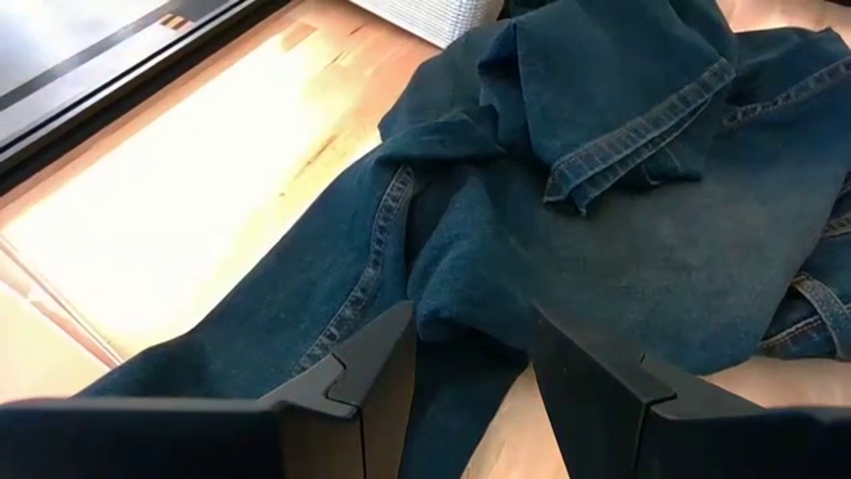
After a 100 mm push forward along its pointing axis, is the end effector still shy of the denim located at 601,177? yes
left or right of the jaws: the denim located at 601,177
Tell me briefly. Going by the photo, right.
